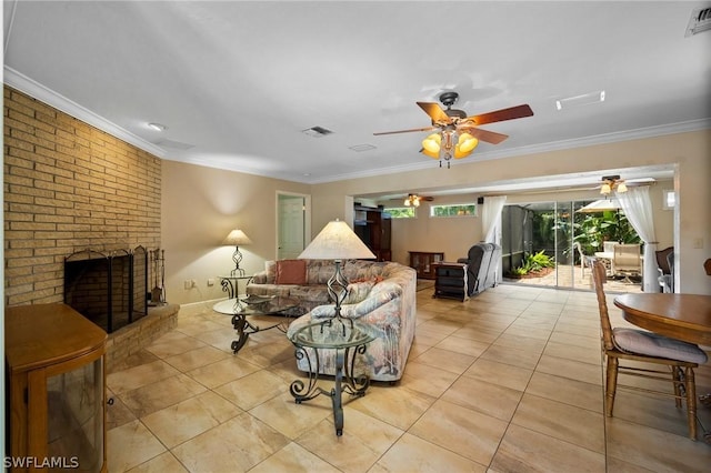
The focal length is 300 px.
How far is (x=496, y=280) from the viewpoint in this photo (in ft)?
24.8

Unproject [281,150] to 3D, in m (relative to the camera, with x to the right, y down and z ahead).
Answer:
(-1.10, -1.28, 4.51)

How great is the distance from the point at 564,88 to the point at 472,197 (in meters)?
5.55

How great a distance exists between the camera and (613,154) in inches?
151

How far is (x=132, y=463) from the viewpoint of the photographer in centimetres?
174

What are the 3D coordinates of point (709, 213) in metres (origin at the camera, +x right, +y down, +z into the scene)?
(3.90, -0.25, 3.35)

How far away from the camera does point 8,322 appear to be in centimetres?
166

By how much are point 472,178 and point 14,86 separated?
5164 mm

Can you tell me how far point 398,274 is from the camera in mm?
3369

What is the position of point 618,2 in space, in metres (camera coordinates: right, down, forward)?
(1.48, -1.32, 1.71)

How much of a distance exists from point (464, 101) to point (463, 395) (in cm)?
261

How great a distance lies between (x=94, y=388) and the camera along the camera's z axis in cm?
151

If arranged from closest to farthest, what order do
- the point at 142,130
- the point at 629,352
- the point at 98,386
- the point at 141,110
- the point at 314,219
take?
1. the point at 98,386
2. the point at 629,352
3. the point at 141,110
4. the point at 142,130
5. the point at 314,219

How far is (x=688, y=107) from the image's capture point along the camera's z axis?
302 cm

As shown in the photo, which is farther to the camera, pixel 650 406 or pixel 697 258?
pixel 697 258

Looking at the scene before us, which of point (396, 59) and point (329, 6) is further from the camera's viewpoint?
point (396, 59)

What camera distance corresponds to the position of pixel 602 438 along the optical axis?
1.96 metres

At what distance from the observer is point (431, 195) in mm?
8648

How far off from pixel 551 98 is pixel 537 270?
614 centimetres

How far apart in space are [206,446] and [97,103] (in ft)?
10.6

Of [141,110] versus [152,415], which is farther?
[141,110]

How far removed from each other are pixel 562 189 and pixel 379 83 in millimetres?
6301

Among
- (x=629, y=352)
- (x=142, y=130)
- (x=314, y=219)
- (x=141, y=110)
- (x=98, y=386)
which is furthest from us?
(x=314, y=219)
